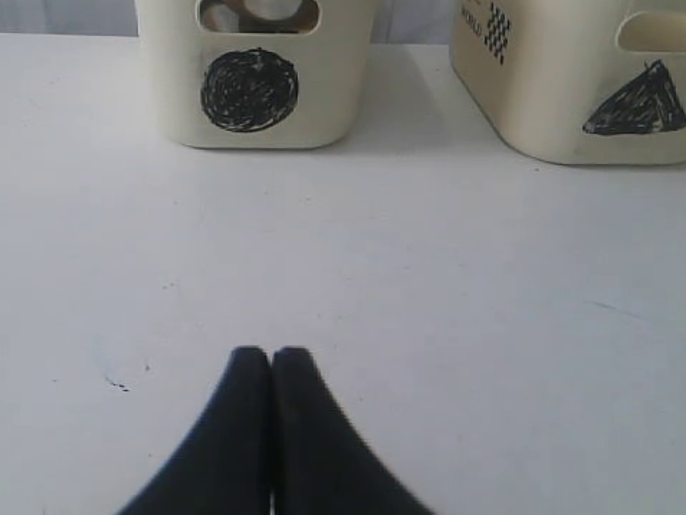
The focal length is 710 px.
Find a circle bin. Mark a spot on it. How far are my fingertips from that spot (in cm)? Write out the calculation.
Where the fingertips would meet: pixel (270, 398), depth: about 12.0 cm
Circle bin: pixel (232, 87), depth: about 47.8 cm
Ahead = object depth - fingertip depth = 47.8 - 12.0 = 35.8 cm
Right of the fingertips: about -2.1 cm
Down from the fingertips: about -11.5 cm
Straight-line distance = sqrt(ahead^2 + right^2 + down^2) = sqrt(35.8^2 + (-2.1)^2 + (-11.5)^2) = 37.7 cm
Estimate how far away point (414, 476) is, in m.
0.295
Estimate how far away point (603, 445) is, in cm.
31.4
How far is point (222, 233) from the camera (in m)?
0.433
